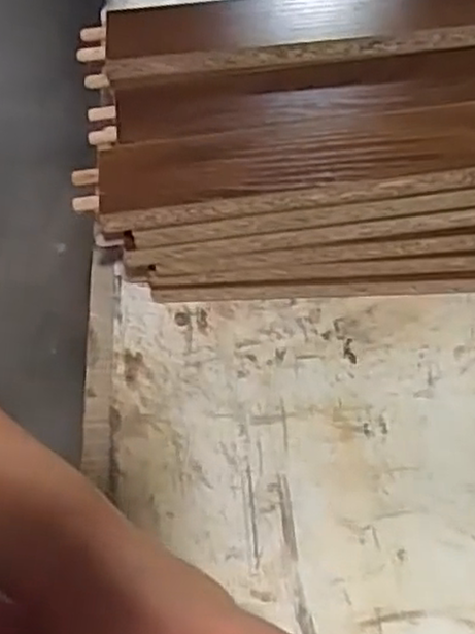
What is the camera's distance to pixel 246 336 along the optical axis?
47.1 centimetres

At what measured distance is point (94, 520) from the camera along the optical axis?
31.6 cm

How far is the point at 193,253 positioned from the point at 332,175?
94 millimetres

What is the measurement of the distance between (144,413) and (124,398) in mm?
17

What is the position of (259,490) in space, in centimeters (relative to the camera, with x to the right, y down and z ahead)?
(1.2, 9.5, 41.9)

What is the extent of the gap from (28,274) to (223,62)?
128.7 centimetres

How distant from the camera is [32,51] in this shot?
88.12 inches

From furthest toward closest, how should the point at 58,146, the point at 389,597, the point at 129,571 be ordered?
the point at 58,146 → the point at 389,597 → the point at 129,571

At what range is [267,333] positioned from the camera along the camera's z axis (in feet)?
1.545

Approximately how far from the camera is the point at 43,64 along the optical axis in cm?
221.5

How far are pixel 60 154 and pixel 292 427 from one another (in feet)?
6.077

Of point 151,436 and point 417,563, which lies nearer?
point 417,563

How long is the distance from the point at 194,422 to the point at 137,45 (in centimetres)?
23.6

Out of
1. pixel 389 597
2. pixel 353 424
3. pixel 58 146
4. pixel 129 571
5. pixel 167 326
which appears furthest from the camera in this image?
pixel 58 146

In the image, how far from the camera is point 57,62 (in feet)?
7.157

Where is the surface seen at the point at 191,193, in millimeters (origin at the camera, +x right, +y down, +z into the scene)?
(-26, -68, 409)

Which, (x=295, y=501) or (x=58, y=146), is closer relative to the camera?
(x=295, y=501)

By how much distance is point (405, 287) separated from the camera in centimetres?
47.0

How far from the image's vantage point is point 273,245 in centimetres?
44.4

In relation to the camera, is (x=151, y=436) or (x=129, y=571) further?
(x=151, y=436)

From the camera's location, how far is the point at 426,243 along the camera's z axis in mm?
449

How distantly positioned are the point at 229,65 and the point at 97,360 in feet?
0.667

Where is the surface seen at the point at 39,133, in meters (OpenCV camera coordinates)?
(-0.580, -0.538, 2.169)
